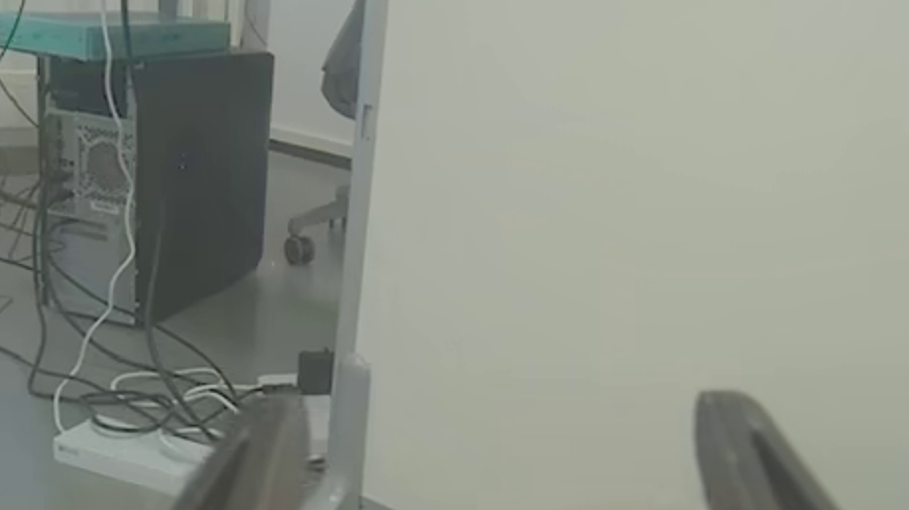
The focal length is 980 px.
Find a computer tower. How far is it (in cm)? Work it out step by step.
Position in the image: (179, 124)
Opposite edges: (155, 55), (161, 317)
Size in the image = sqrt((161 - 155)^2 + (317 - 55)^2) = 262 px
Physical size: about 45.4 cm
Distance from the camera = focal length * physical size / size in the image = 980 * 45.4 / 262 = 169.8 cm
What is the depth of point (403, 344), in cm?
100.0
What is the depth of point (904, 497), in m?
0.784
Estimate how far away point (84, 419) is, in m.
1.335
